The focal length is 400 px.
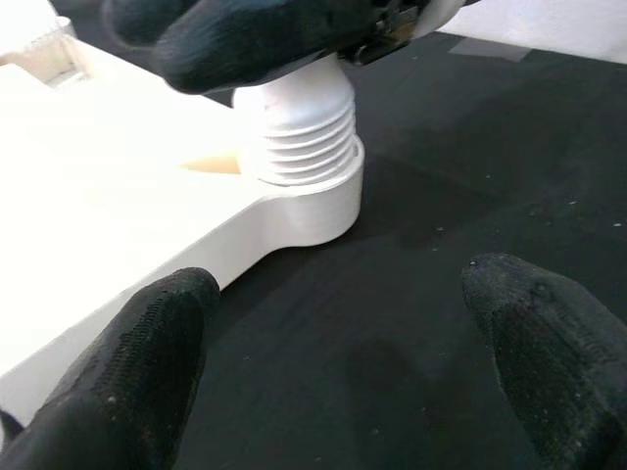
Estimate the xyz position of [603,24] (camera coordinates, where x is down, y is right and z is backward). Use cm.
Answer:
(-16.0, 22.2, -30.7)

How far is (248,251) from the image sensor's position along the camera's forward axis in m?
0.192

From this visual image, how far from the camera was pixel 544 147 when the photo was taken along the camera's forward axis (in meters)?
0.247

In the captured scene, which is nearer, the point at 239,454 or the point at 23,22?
the point at 239,454

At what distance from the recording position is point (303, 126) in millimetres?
161

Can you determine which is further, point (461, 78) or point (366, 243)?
point (461, 78)

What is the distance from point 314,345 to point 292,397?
2.3cm

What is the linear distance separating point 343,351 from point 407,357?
0.086ft

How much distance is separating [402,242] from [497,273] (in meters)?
0.115

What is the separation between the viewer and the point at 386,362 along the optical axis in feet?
0.531

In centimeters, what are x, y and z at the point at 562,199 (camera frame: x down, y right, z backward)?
(-1.8, 13.3, -21.4)

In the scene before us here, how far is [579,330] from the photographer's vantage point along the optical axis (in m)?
0.064

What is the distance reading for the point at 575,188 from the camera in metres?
0.219

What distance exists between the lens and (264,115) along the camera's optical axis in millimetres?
161

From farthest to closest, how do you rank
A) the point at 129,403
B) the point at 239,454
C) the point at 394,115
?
1. the point at 394,115
2. the point at 239,454
3. the point at 129,403

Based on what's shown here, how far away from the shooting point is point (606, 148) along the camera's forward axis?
242mm

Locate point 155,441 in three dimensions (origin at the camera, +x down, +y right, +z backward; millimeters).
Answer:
(35, -27, -66)

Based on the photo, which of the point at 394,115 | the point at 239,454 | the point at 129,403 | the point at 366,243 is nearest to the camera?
the point at 129,403

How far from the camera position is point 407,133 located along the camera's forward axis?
26.9 centimetres

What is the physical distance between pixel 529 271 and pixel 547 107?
25.0 cm

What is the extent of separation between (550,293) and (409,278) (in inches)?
4.53

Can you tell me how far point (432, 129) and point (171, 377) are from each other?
243 mm

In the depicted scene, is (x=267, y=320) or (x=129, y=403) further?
(x=267, y=320)
